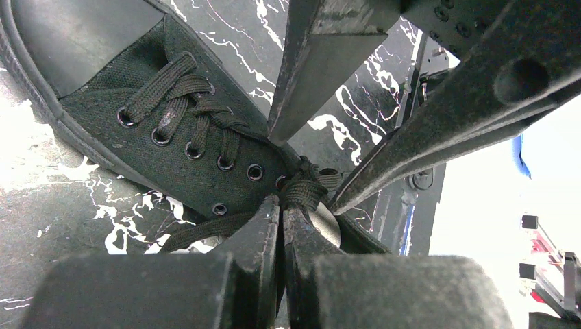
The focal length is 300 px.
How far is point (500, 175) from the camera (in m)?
0.571
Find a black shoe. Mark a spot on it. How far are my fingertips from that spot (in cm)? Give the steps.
Where the fingertips would meet: pixel (280, 202), depth: about 14.9 cm
Black shoe: pixel (136, 95), depth: about 12.6 cm
Forward = object depth - fingertip depth = 12.6 - 14.9 = -2.3 cm
Right of the fingertips: about -6.2 cm
Down from the fingertips: about -4.8 cm
Distance = sqrt(forward^2 + right^2 + down^2) = sqrt((-2.3)^2 + (-6.2)^2 + (-4.8)^2) = 8.2 cm
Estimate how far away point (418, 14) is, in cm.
11.8
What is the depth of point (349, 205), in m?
0.118
